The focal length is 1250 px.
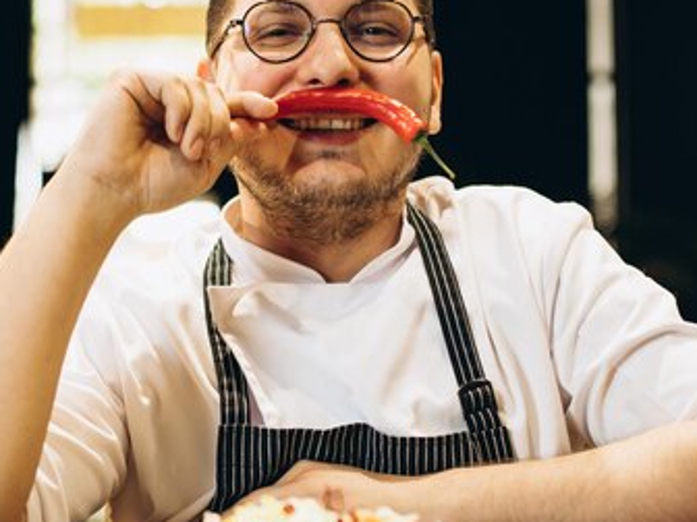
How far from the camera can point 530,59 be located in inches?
268

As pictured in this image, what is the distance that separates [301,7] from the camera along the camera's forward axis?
1.65 m

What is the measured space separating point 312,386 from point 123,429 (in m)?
0.25

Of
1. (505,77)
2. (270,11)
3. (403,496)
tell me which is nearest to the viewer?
(403,496)

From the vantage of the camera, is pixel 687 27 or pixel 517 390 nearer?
pixel 517 390

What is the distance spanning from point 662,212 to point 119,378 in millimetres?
5509

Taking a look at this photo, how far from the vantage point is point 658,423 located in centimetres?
161

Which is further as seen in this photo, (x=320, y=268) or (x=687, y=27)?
(x=687, y=27)

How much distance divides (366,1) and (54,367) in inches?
26.4

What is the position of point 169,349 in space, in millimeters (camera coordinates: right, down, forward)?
(-233, 115, 1615)

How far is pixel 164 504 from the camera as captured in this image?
5.35 feet

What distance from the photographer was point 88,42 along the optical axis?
22.0ft

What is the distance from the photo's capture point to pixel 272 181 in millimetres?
1651

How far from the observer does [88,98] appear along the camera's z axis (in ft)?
21.7

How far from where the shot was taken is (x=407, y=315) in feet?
5.51

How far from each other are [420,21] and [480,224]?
0.99ft

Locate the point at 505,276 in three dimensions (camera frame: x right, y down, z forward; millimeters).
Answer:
(211, 21, 1715)

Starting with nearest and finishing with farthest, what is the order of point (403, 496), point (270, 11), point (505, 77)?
1. point (403, 496)
2. point (270, 11)
3. point (505, 77)

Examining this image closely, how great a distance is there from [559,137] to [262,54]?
5290 mm

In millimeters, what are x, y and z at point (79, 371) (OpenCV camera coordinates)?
(-347, 144, 1597)

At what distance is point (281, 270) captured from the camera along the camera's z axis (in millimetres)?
1723

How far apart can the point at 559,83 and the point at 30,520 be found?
5.78 metres

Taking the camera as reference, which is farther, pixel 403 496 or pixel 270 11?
pixel 270 11
